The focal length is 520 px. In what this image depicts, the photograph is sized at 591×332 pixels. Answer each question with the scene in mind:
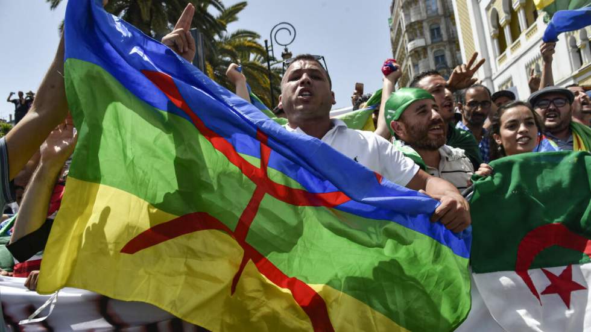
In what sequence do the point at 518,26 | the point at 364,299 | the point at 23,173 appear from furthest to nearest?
1. the point at 518,26
2. the point at 23,173
3. the point at 364,299

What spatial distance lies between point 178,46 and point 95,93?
0.62 metres

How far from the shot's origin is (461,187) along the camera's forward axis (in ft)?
9.87

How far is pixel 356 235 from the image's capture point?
7.47 ft

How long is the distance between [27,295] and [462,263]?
203 centimetres

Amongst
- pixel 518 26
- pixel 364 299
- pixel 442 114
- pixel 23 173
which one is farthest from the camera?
pixel 518 26

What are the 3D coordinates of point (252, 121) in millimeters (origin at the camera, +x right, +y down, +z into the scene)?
(-194, -204, 2383)

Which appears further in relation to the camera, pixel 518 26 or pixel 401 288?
pixel 518 26

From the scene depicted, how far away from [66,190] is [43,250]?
727 millimetres

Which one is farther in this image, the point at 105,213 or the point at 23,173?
the point at 23,173

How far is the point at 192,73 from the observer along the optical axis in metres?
2.46

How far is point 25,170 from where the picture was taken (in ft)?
10.3

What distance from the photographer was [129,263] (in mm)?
2199

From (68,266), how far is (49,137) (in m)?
0.66

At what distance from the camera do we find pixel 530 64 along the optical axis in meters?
22.3

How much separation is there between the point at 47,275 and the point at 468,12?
30.2 meters

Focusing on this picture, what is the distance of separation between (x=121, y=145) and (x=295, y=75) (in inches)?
43.0

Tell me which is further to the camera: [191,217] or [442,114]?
[442,114]

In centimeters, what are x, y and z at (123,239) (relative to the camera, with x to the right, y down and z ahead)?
(-73, 31, 222)

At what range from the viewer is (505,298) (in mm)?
2523

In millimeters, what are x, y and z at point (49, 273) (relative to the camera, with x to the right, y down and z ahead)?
(-996, 435, 2115)

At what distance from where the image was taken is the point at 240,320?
2230 millimetres
